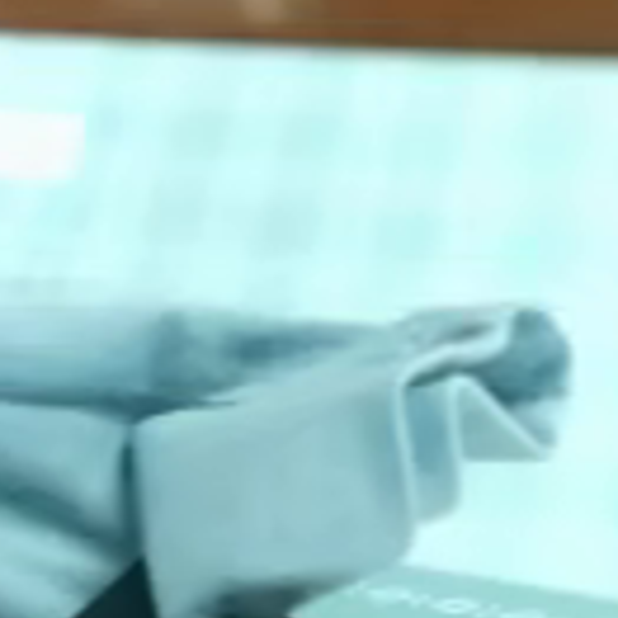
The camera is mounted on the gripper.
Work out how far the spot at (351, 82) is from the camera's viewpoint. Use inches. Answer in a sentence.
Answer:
From the lens, the spot at (351, 82) is about 28.9 in away.
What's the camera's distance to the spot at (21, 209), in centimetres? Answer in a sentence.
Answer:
The spot at (21, 209) is at a depth of 69.9 cm.
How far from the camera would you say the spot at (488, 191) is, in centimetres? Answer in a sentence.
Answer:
The depth of the spot at (488, 191) is 69.9 cm.
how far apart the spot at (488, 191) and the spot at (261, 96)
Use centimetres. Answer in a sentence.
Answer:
The vector from the spot at (488, 191) to the spot at (261, 96) has a length of 16.1 cm.
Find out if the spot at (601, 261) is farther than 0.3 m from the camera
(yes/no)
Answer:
yes
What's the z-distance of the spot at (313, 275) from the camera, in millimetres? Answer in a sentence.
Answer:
The spot at (313, 275) lies at roughly 673 mm from the camera.
